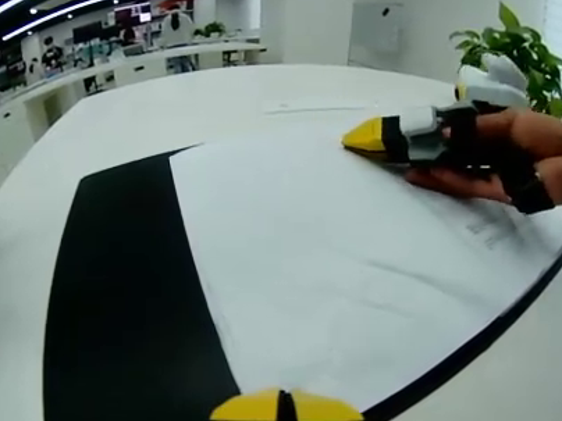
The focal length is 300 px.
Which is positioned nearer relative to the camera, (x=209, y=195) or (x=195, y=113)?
(x=209, y=195)

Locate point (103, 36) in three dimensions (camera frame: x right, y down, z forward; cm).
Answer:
(-311.0, -327.9, 386.4)

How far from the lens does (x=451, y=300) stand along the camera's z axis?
0.148m

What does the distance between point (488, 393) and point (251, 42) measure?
17.435ft

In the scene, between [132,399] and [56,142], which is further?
[56,142]

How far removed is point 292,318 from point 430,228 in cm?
13.1

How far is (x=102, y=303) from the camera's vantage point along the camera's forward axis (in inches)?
5.87

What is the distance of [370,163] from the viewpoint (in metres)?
0.287

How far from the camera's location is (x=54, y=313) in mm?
139

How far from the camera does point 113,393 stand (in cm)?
10.5

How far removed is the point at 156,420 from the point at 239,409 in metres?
0.052

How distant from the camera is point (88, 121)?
493mm

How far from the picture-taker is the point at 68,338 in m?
0.126

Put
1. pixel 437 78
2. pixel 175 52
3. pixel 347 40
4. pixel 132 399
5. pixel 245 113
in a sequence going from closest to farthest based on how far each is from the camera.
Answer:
pixel 132 399, pixel 245 113, pixel 175 52, pixel 437 78, pixel 347 40

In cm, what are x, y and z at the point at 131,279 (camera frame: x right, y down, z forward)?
(-9.6, 4.1, 16.5)

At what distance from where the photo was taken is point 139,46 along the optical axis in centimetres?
308.0

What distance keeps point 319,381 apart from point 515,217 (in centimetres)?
25.3

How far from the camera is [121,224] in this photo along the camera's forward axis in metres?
0.212

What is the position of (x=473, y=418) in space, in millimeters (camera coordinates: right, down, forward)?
(97, 98, 94)

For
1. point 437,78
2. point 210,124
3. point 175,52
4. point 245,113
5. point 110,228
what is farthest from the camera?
point 437,78

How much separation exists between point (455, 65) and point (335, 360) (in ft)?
9.519

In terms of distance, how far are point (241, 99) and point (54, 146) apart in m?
0.353

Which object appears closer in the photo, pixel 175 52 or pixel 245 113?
pixel 245 113
